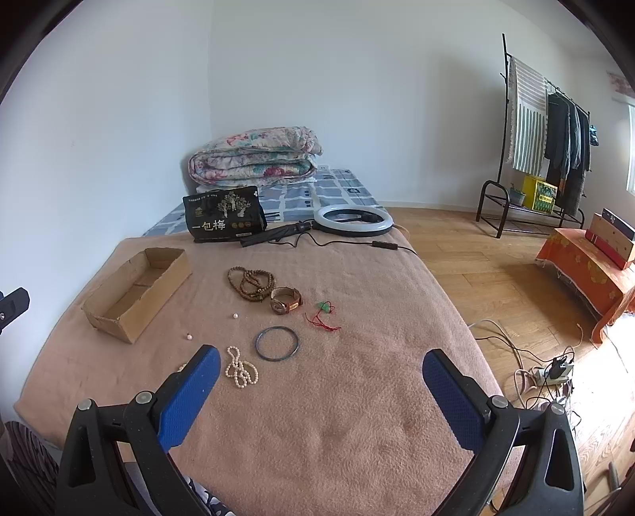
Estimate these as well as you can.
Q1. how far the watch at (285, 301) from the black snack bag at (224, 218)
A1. 0.345 m.

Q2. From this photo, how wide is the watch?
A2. 0.059 m.

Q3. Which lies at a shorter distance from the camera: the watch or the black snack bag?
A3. The watch.

